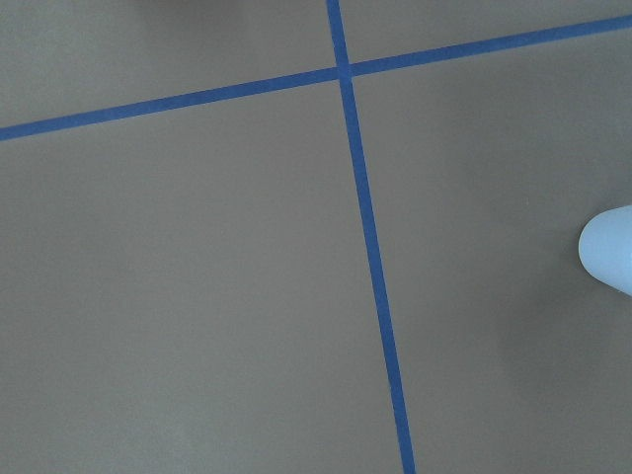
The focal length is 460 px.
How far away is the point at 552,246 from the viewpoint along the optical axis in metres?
0.362

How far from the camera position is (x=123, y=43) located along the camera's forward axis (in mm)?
359

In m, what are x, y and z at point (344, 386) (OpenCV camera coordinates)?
(0.022, 0.118, 0.370)

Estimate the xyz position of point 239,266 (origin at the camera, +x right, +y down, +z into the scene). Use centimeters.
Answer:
(-6.1, 2.1, 36.6)

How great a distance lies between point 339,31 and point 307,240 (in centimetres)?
16.5

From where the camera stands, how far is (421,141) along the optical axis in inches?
14.16

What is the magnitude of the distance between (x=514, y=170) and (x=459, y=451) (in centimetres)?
23.0

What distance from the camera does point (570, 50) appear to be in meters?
0.354

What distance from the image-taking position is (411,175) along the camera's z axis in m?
0.361

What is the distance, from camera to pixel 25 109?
363 mm

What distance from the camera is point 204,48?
0.359 m

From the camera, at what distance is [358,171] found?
0.362 m

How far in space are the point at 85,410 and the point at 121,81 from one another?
26.7cm

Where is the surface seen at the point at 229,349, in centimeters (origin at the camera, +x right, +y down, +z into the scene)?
(-7.0, 8.8, 37.0)

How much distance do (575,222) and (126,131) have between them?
0.361 metres

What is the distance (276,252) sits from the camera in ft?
1.199

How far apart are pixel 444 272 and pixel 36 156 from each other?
0.338 meters

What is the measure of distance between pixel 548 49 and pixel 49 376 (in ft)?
1.556
